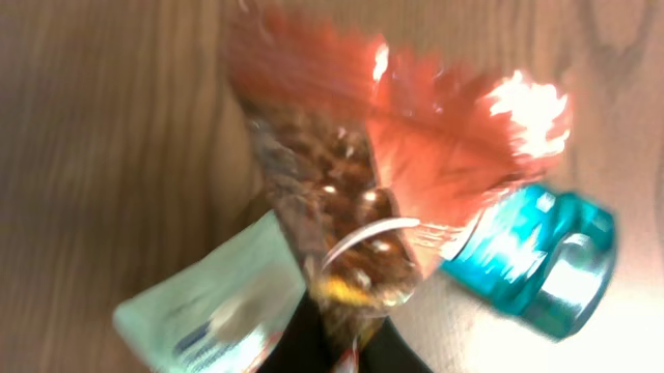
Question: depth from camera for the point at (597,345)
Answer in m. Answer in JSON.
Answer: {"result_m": 0.197}

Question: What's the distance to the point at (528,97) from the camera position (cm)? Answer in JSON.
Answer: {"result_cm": 21.8}

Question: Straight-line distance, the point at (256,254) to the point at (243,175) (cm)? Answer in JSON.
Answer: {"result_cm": 4.9}

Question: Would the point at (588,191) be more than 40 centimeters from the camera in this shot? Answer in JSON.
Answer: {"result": false}

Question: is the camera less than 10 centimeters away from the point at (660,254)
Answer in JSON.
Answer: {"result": false}

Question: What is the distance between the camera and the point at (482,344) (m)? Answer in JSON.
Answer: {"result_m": 0.194}

